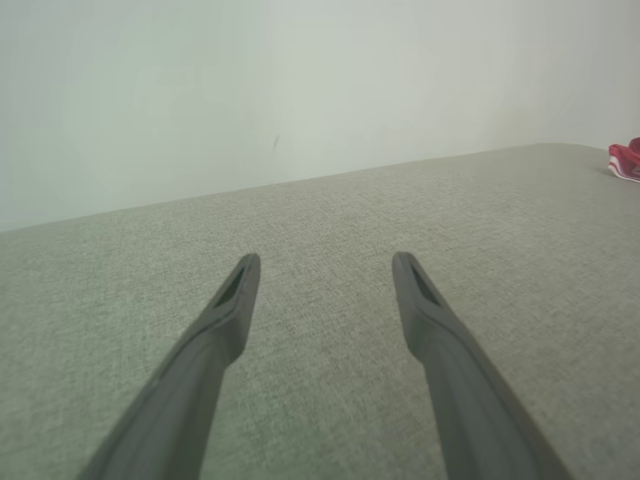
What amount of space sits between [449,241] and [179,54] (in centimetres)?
35.6

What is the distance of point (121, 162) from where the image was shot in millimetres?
379

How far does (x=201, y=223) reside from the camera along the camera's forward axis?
0.692 feet

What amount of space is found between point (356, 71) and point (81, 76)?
0.34 meters

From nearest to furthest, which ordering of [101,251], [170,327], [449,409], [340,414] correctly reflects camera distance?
[449,409] < [340,414] < [170,327] < [101,251]

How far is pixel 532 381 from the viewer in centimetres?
11.2

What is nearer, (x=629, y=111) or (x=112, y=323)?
(x=112, y=323)

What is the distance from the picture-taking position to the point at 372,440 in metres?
0.09

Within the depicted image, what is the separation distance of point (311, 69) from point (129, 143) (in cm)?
24.6

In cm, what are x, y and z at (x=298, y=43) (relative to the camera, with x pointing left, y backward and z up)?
(2.7, -41.4, 25.0)

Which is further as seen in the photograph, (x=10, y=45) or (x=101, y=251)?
(x=10, y=45)

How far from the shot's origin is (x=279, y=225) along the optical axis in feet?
0.69

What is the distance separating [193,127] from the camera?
39.9 cm

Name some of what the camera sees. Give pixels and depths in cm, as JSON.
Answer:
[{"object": "plain wall", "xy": [229, 101], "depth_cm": 40.7}]

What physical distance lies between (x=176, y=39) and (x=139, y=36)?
3.6cm

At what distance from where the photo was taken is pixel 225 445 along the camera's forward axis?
9.0cm

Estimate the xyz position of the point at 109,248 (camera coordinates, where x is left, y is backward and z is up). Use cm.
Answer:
(11.9, -18.1, -0.5)

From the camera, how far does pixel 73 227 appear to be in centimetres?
20.6
